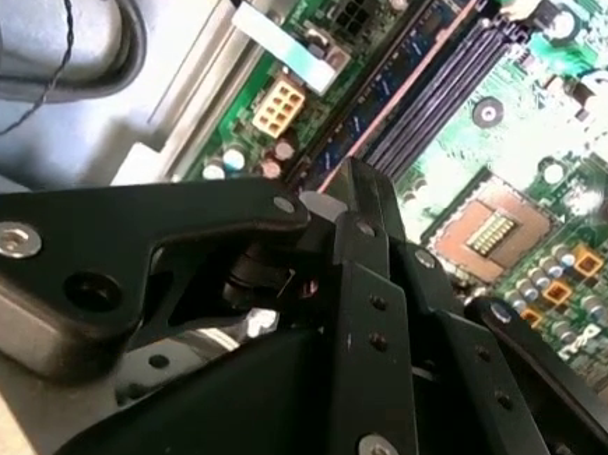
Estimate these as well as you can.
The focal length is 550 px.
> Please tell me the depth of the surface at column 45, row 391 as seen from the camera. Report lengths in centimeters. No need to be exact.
7
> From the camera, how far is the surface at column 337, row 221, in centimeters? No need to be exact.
12
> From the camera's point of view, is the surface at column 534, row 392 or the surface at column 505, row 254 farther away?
surface at column 505, row 254
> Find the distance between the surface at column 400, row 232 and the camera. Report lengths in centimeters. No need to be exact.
13
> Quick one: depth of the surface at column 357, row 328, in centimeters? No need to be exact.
8
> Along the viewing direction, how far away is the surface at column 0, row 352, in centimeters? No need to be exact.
7
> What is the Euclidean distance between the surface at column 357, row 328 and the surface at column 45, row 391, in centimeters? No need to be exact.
4
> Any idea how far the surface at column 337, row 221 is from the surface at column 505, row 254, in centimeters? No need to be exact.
14
